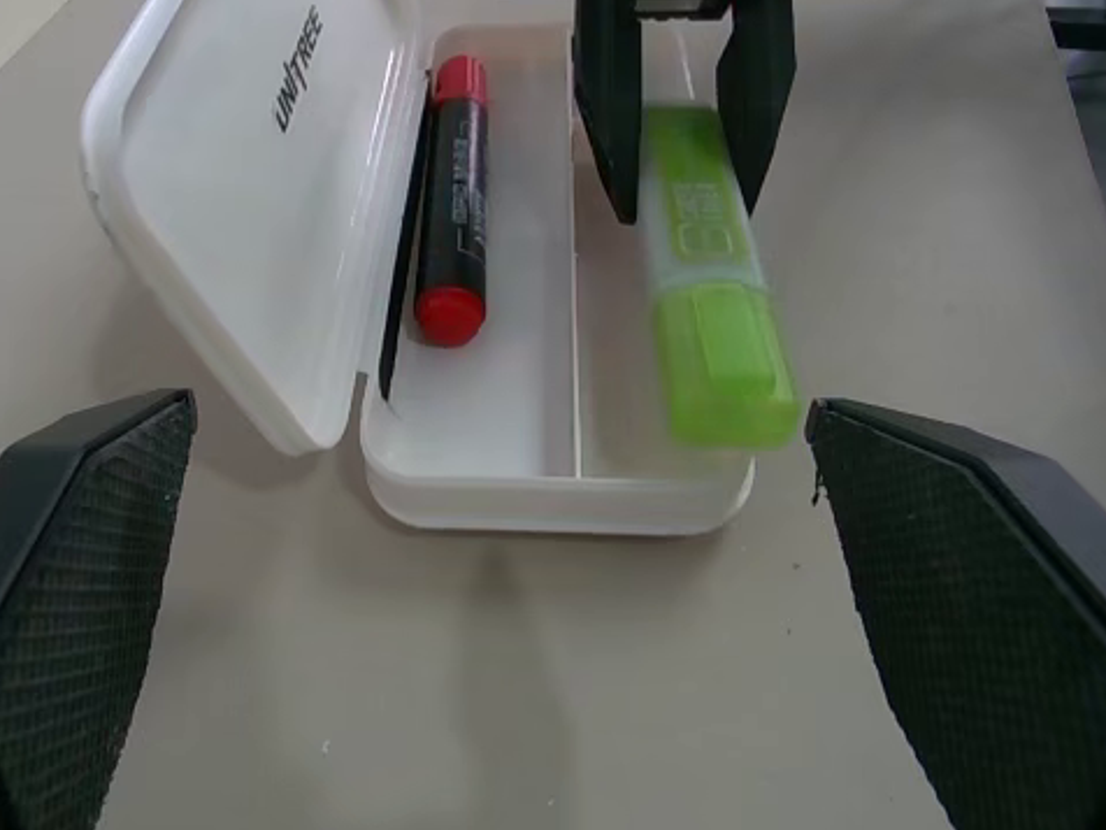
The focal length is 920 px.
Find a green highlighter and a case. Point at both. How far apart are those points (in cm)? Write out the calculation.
Green highlighter: at (726, 370), depth ≈ 18.5 cm
Case: at (249, 115), depth ≈ 18.1 cm
Gap in the image plane ≈ 10.8 cm
Depth gap = 18.5 − 18.1 = 0.4 cm
Straight-line distance = √(gap in the image plane² + depth gap²) = √(10.8² + 0.4²) = 10.8 cm
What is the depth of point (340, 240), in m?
0.218
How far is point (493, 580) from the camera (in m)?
0.184
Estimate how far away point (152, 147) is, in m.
0.141
